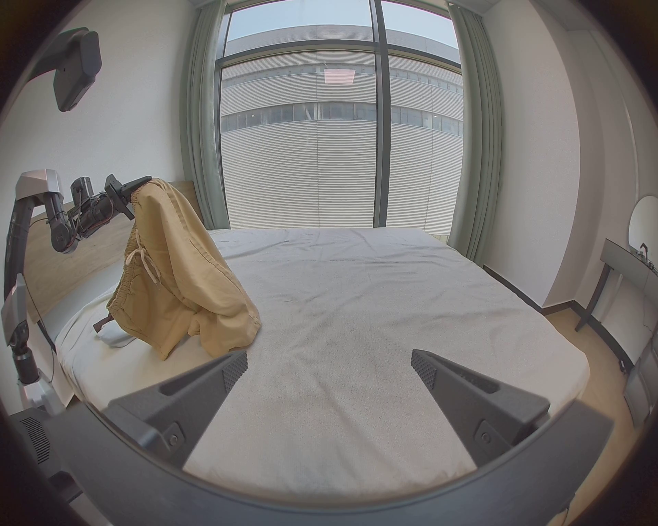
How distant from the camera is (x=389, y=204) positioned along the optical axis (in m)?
1.395

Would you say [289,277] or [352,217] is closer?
[289,277]

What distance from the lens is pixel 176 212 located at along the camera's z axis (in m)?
0.311

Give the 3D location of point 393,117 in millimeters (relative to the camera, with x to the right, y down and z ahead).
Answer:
(510, -1157, 1112)

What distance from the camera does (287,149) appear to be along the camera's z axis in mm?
1313

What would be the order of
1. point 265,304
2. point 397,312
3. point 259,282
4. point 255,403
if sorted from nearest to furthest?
point 255,403 → point 397,312 → point 265,304 → point 259,282

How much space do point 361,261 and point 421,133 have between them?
1255 millimetres

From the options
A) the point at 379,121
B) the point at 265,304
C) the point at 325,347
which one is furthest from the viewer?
the point at 379,121

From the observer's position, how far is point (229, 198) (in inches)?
56.89

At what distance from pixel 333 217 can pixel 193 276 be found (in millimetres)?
1341

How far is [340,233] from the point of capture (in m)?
1.230

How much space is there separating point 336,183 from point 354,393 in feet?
4.831

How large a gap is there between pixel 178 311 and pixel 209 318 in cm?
14.1

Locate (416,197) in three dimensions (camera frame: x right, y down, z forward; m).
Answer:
(0.741, -0.559, 1.357)

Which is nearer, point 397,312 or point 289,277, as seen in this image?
point 397,312

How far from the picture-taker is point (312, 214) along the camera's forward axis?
1.524 m

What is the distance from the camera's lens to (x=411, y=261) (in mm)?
803

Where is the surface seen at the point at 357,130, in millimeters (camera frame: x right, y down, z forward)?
(236, -1099, 1256)

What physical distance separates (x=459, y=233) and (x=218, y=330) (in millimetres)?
1735

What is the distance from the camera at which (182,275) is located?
0.302 meters

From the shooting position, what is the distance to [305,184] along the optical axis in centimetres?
142.8

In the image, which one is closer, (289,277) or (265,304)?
(265,304)

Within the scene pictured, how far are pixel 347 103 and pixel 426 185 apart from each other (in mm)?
950
